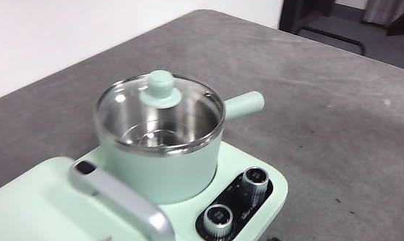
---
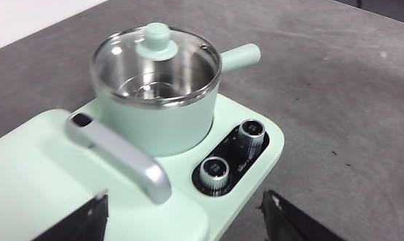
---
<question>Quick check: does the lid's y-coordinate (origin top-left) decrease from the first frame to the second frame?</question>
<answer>yes</answer>
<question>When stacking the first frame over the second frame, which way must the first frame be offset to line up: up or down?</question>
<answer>up</answer>
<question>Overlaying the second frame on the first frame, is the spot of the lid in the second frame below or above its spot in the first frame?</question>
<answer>above</answer>
